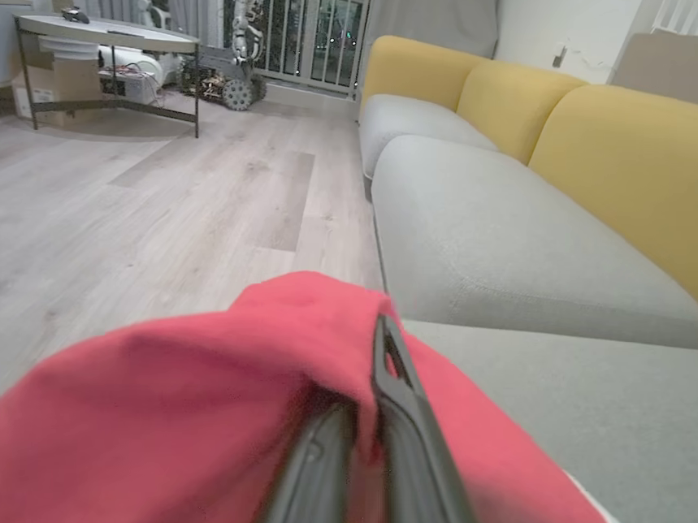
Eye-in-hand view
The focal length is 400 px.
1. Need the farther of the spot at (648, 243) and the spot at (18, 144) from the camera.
That's the spot at (18, 144).
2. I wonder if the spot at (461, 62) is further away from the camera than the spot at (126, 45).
Yes
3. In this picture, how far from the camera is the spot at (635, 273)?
The spot at (635, 273) sits about 2.7 feet away.
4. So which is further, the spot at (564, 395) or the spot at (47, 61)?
That's the spot at (47, 61).
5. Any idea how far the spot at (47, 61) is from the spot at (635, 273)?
My estimate is 8.4 feet.
